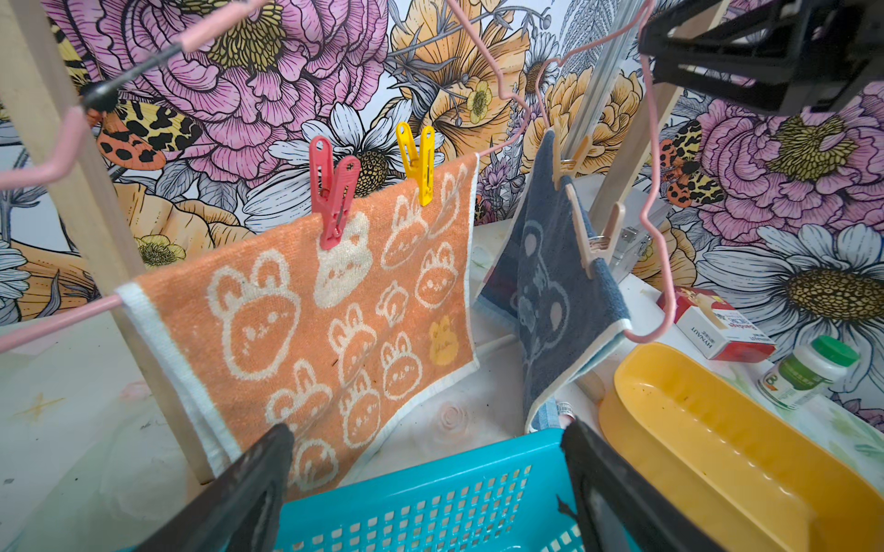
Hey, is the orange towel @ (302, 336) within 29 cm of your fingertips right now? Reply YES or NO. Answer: YES
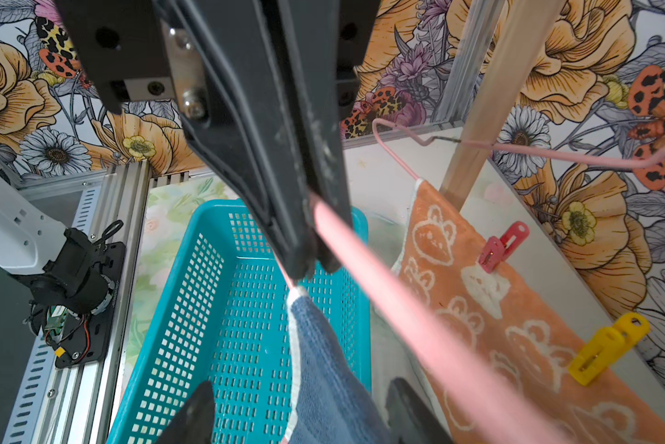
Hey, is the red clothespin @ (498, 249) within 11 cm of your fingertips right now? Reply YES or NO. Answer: NO
